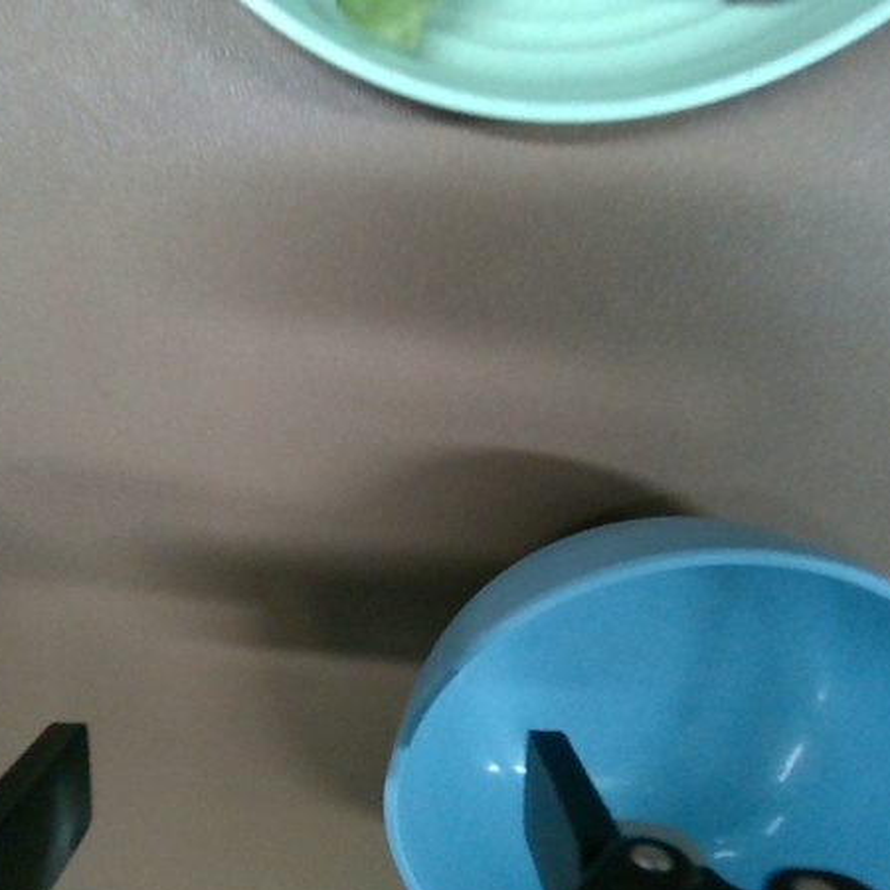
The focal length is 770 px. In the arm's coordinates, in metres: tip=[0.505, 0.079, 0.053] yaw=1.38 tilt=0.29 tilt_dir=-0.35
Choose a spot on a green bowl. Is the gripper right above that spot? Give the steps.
Green bowl: at (523, 60)
Where the gripper would land: (329, 621)
Offset right in the picture ~ 0.044 m
Offset up in the picture ~ 0.140 m
Picture right, in the arm's axes = (cos(yaw), sin(yaw)) = (cos(1.38), sin(1.38)) = (0.190, 0.982)
Picture up, in the arm's axes = (-sin(yaw), cos(yaw)) = (-0.982, 0.190)
Move = offset right * picture right + offset up * picture up = 0.044 * (0.190, 0.982) + 0.140 * (-0.982, 0.190) = (-0.129, 0.070) m
New position = tip + move = (0.505, 0.079) + (-0.129, 0.070) = (0.376, 0.149) m
Distance to move = sqrt((-0.129)**2 + 0.070**2) = 0.147 m
Lined up (within 0.02 m)? 0.147 >= 0.02, so no
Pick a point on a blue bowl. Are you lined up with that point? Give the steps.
Blue bowl: at (756, 697)
Where the gripper would land: (329, 621)
Offset right in the picture ~ 0.121 m
Offset up in the picture ~ -0.019 m
Picture right, in the arm's axes = (cos(yaw), sin(yaw)) = (cos(1.38), sin(1.38)) = (0.190, 0.982)
Picture up, in the arm's axes = (-sin(yaw), cos(yaw)) = (-0.982, 0.190)
Move = offset right * picture right + offset up * picture up = 0.121 * (0.190, 0.982) + (-0.019) * (-0.982, 0.190) = (0.042, 0.115) m
New position = tip + move = (0.505, 0.079) + (0.042, 0.115) = (0.547, 0.194) m
Distance to move = sqrt(0.042**2 + 0.115**2) = 0.122 m
Lined up (within 0.02 m)? 0.122 >= 0.02, so no
